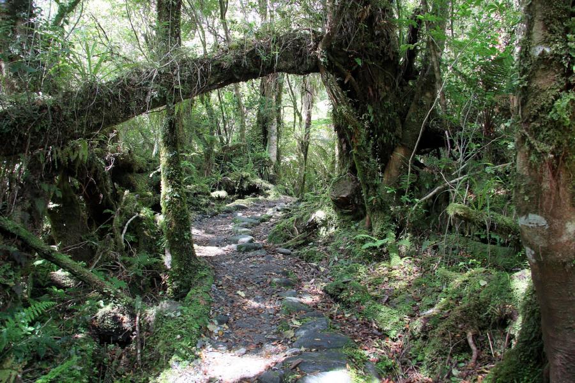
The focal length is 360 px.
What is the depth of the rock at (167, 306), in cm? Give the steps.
Edge pixels: (156, 308), (181, 305)
True size: about 33.1 cm
Size in pixels = sqrt((181 - 156)^2 + (308 - 305)^2) = 25 px
Distance = focal length * true size / size in pixels = 360 * 33.1 / 25 = 476.6 cm
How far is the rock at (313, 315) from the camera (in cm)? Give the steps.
Edge pixels: (299, 316), (324, 315)
True size: about 33.4 cm
Size in pixels = sqrt((324 - 299)^2 + (316 - 315)^2) = 25 px
Distance = focal length * true size / size in pixels = 360 * 33.4 / 25 = 481.0 cm
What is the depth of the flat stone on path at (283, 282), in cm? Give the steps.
Edge pixels: (270, 282), (293, 282)
True size: about 37.6 cm
Size in pixels = 293 - 270 = 23 px
Distance = focal length * true size / size in pixels = 360 * 37.6 / 23 = 588.5 cm
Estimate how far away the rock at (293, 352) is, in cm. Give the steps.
Edge pixels: (285, 353), (301, 349)
True size: about 18.8 cm
Size in pixels = sqrt((301 - 285)^2 + (353 - 349)^2) = 16 px
Distance = focal length * true size / size in pixels = 360 * 18.8 / 16 = 423.0 cm
